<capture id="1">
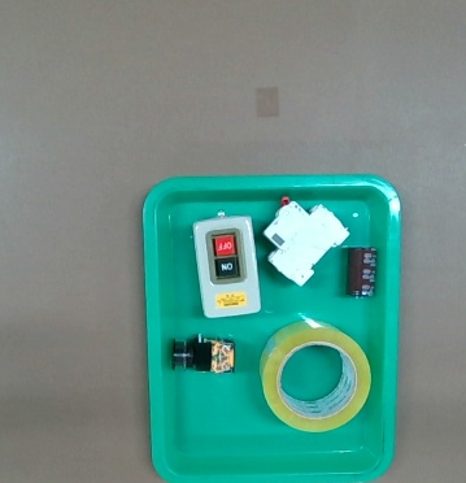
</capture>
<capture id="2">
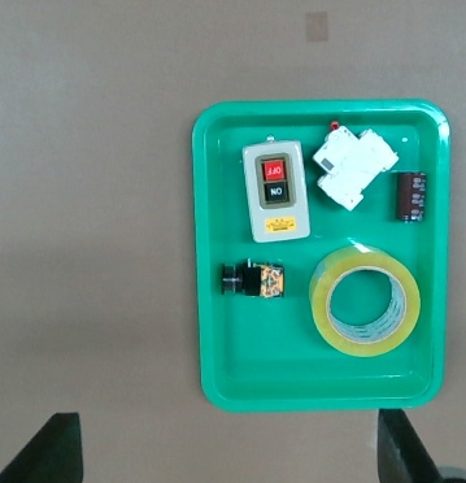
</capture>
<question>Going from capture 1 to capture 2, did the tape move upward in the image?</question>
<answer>Yes.</answer>
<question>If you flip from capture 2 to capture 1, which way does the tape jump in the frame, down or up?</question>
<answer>Down.</answer>
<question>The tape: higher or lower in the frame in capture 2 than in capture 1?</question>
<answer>Higher.</answer>
